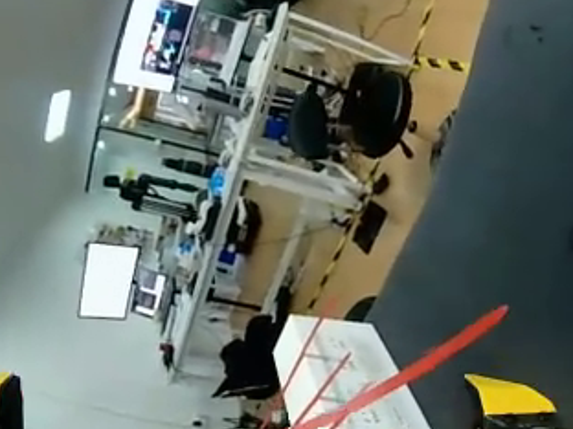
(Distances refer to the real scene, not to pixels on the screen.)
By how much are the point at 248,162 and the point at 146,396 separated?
220.4cm

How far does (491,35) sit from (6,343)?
12.179ft

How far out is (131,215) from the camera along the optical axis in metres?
5.68

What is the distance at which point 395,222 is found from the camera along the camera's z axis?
70.80 inches

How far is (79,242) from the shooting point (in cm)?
447.2

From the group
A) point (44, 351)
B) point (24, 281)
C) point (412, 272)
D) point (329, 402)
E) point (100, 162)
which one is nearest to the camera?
point (329, 402)

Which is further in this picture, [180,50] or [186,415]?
[186,415]

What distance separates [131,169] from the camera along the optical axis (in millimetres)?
5583

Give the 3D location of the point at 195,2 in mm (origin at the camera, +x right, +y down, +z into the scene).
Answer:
(-460, -1148, 1825)

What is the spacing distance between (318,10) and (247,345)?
3.38 meters

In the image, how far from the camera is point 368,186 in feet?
6.87

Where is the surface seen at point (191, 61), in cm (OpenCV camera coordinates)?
(-52.2, -87.8, 204.1)

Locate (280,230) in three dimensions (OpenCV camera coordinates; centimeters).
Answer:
(-5.7, 13.9, 345.8)

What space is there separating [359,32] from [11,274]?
162.63 inches

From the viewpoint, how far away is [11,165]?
313.0cm

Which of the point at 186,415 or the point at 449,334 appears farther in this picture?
the point at 186,415

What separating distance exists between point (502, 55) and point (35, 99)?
4.17m

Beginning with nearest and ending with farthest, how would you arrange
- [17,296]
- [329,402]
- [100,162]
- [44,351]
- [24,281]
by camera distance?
[329,402], [44,351], [17,296], [24,281], [100,162]

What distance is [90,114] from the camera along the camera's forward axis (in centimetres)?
538.8

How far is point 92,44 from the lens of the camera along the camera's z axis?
4.44 metres

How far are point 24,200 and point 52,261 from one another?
2.587 feet

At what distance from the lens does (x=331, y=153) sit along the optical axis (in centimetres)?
260.3

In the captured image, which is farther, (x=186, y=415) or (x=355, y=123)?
(x=186, y=415)
